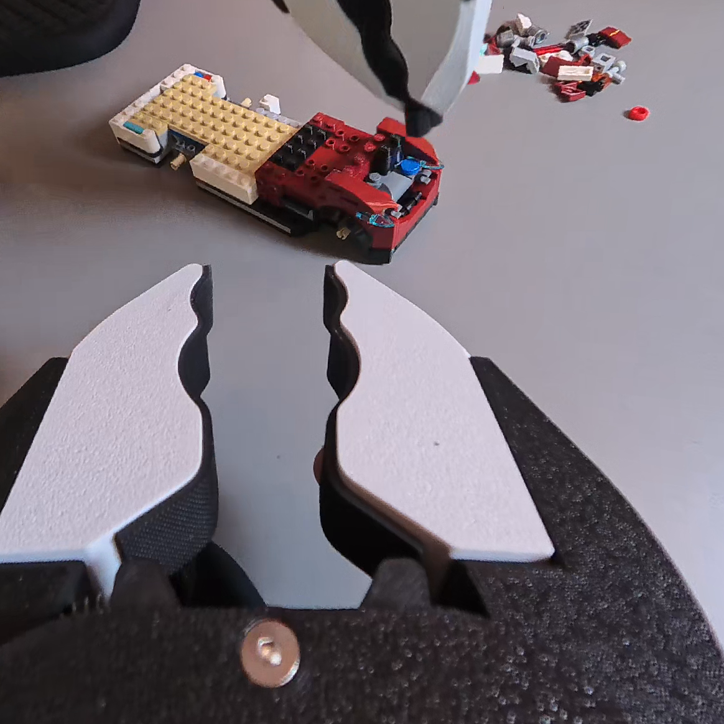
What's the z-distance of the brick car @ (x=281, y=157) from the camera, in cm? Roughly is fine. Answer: 22 centimeters
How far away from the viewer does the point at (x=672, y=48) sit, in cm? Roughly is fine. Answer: 30 centimeters
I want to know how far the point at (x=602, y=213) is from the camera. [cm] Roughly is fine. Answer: 25 centimeters
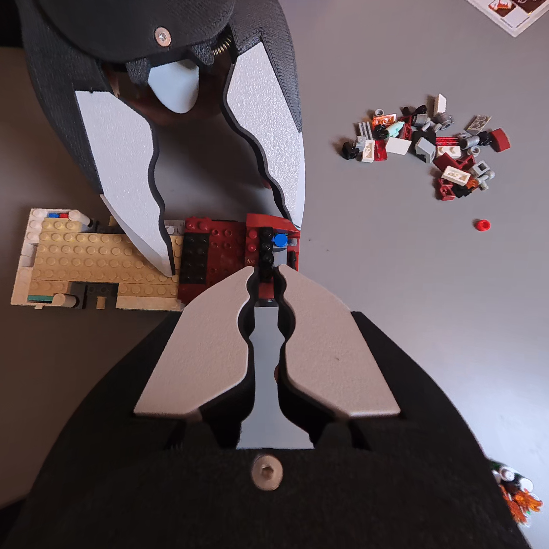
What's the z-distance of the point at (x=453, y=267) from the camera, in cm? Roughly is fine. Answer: 19 centimeters
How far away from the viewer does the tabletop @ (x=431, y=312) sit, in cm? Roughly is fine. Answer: 18 centimeters
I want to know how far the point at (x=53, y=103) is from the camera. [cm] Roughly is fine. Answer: 11 centimeters
